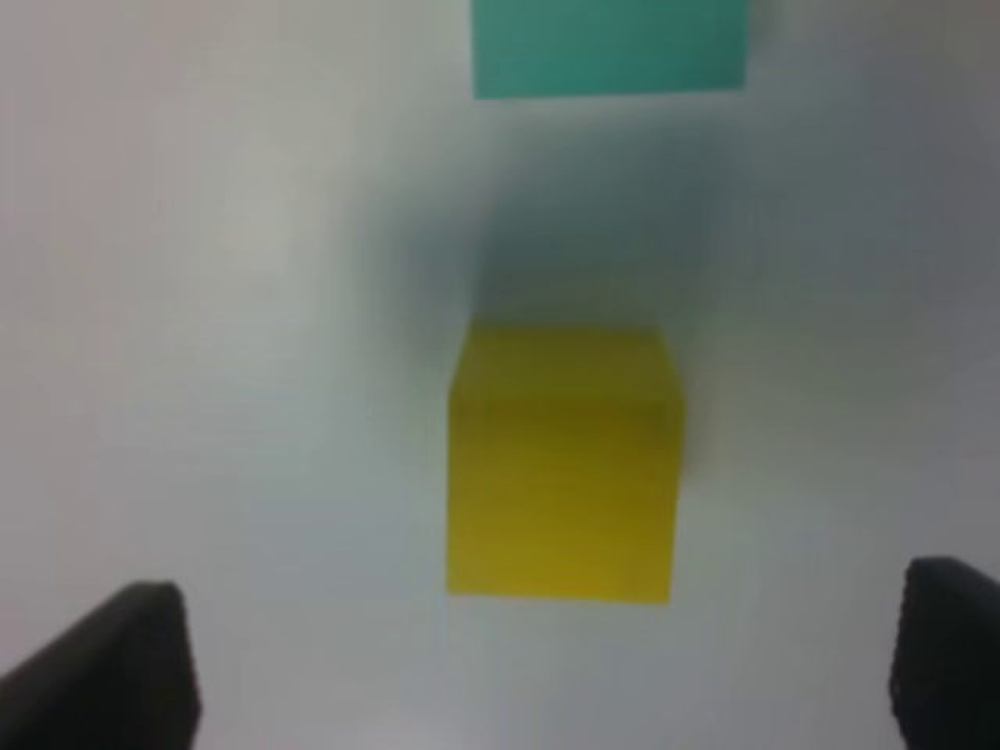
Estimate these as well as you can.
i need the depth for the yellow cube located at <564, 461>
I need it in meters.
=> 0.162
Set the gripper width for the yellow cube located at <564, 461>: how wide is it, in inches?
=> 1.5
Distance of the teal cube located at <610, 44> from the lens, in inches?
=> 5.6
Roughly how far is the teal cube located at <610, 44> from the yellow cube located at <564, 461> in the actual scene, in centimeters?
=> 6.7
